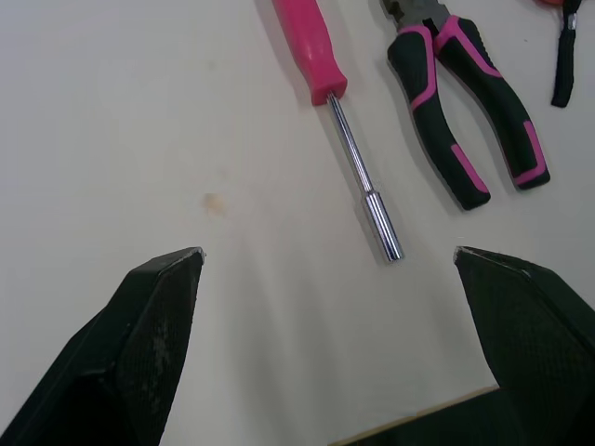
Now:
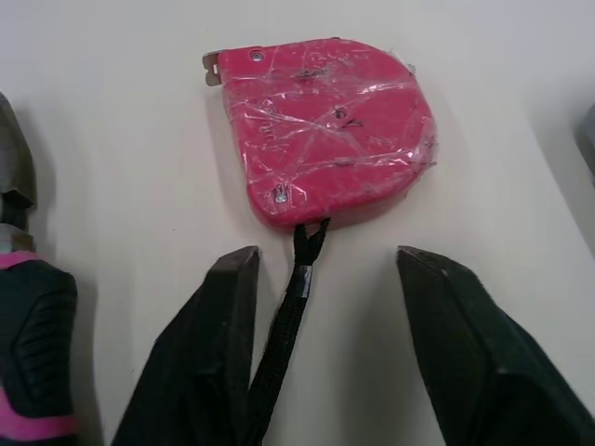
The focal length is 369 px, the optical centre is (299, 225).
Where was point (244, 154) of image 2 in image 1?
out of view
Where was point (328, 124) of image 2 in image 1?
out of view
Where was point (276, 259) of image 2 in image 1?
[548, 25]
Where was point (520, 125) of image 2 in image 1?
out of view
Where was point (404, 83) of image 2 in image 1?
out of view
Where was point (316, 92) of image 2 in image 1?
out of view
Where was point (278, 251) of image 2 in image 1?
[547, 21]
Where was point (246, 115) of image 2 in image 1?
out of view
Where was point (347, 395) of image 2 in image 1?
out of view
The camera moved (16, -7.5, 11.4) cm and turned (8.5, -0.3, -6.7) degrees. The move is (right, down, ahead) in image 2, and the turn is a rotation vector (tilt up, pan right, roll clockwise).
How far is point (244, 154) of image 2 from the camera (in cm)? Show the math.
In image 1: out of view, so can't triangulate
Depth ~ 9.5 cm
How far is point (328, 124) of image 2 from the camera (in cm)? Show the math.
In image 1: out of view, so can't triangulate
Depth ~ 9.8 cm
